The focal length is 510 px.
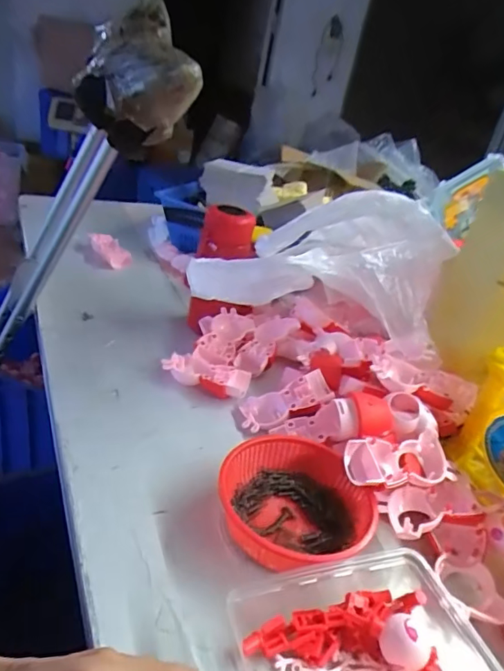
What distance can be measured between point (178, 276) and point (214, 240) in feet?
0.794

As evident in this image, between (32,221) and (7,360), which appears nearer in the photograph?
(32,221)

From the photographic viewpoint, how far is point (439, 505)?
47.4 centimetres

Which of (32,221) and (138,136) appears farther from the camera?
(32,221)

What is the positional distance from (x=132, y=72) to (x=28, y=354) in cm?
131.8

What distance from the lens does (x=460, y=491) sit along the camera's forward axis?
0.478 m

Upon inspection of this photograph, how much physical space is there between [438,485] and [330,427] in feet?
0.388

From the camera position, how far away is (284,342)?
719mm

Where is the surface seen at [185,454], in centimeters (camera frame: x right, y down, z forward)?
(-6.7, 12.0, 51.2)

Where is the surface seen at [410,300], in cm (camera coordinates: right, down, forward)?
(18.4, -4.1, 58.7)

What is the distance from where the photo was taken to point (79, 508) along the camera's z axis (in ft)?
1.428

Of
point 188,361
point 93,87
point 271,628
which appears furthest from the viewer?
point 188,361

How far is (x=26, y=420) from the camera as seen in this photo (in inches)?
46.85

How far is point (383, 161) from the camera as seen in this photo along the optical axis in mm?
1338

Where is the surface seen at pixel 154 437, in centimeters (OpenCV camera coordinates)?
(-10.1, 10.5, 52.1)

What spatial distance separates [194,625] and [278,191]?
83.1cm

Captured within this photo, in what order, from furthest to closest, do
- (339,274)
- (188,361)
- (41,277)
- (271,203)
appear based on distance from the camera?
(271,203) > (41,277) > (188,361) > (339,274)

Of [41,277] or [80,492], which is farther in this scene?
[41,277]

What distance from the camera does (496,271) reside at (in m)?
0.590

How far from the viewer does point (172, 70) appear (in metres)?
0.463

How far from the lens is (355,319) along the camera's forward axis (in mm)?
758

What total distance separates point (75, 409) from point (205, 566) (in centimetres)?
22.8

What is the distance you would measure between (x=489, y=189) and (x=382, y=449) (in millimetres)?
352
